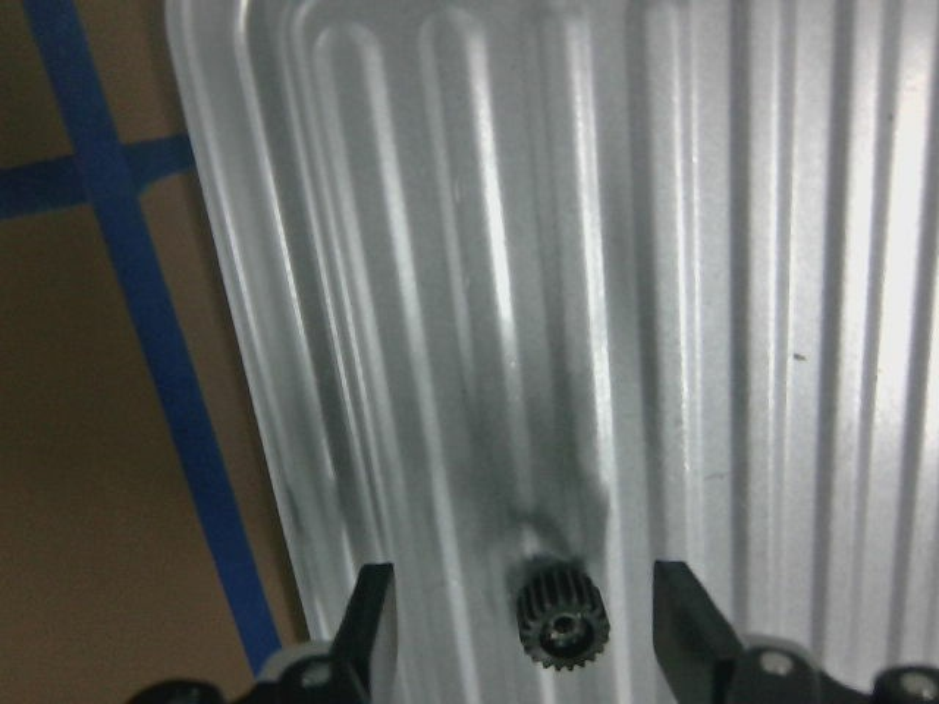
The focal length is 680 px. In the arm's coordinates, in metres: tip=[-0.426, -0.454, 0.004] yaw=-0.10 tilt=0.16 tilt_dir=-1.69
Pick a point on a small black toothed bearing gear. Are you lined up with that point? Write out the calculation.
Small black toothed bearing gear: at (562, 615)
Where the gripper would land: (523, 597)
Gap right in the image ≈ 0.009 m
Gap up in the image ≈ -0.004 m
Image right, in the arm's axes = (cos(yaw), sin(yaw)) = (cos(-0.10), sin(-0.10)) = (0.995, -0.100)
Image up, in the arm's axes = (-sin(yaw), cos(yaw)) = (0.100, 0.995)
Move = gap right × image right + gap up × image up = 0.009 × (0.995, -0.100) + (-0.004) × (0.100, 0.995) = (0.009, -0.005) m
Target = tip + move = (-0.426, -0.454) + (0.009, -0.005) = (-0.417, -0.459) m
Length of the move = √(0.009² + (-0.005)²) = 0.010 m
Lined up (within 0.02 m)? 0.010 < 0.02, so yes
